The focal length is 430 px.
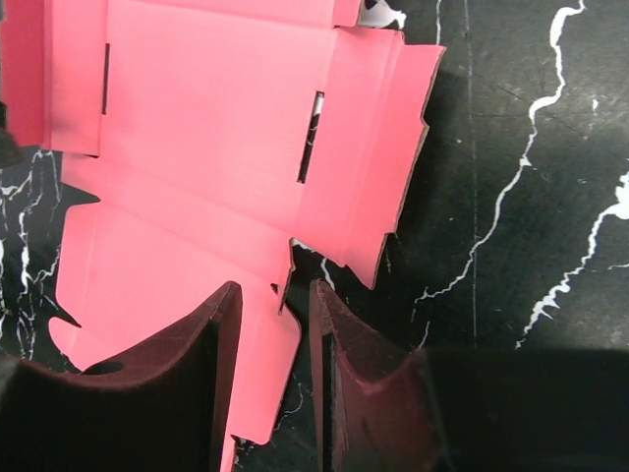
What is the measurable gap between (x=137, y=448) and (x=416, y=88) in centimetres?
12.1

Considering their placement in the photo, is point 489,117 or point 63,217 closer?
point 489,117

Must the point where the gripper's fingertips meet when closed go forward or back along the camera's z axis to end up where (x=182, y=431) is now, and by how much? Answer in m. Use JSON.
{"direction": "back", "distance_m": 0.072}

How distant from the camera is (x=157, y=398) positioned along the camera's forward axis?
0.206 ft

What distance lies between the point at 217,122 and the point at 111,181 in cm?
7.7

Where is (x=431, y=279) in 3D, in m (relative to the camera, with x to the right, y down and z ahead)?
(0.041, 0.015, 0.151)

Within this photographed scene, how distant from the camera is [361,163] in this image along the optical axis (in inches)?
5.74

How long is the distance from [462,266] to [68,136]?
196 mm

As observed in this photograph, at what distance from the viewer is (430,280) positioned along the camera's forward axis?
5.95 inches

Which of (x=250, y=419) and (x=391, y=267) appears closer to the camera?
(x=391, y=267)

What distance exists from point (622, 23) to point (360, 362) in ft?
0.381

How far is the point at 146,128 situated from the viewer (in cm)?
19.6

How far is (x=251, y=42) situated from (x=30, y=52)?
10.7 cm

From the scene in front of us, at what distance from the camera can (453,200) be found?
5.66 inches

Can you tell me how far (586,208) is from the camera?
127mm

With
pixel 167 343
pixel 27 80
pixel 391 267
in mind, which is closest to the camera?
pixel 167 343

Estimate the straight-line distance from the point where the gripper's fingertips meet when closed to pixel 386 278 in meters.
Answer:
0.043

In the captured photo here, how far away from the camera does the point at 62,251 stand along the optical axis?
0.247m

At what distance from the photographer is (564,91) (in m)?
0.125

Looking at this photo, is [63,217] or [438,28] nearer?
[438,28]

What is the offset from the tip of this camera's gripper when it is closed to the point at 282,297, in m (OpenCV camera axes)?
(0.002, 0.006, 0.027)

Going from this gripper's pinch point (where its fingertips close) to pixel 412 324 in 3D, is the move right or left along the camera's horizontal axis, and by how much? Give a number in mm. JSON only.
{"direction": "right", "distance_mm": 50}

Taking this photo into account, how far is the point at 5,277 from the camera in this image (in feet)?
0.971

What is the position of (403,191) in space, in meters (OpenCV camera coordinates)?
(0.029, -0.015, 0.141)

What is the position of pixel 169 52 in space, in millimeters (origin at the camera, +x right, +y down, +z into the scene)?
(-63, -80, 182)

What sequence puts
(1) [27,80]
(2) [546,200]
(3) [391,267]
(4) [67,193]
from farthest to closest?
(4) [67,193], (1) [27,80], (3) [391,267], (2) [546,200]

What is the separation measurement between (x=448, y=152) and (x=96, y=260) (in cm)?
19.4
